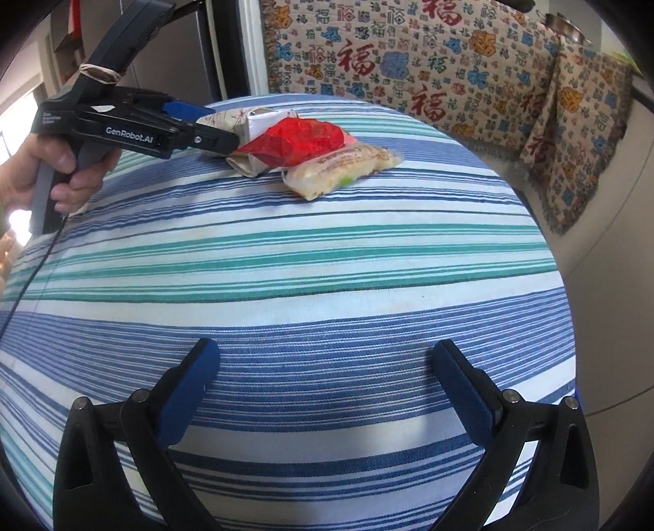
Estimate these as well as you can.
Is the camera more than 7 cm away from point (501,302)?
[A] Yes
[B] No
A
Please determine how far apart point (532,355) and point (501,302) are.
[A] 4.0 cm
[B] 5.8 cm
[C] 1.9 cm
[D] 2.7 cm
A
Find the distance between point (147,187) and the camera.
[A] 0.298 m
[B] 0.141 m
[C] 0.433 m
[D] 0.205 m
D
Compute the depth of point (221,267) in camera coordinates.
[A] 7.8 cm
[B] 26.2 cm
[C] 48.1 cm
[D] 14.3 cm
D
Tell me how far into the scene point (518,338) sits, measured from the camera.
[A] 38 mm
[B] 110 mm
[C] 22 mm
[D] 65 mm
B
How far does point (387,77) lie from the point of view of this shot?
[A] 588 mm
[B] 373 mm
A
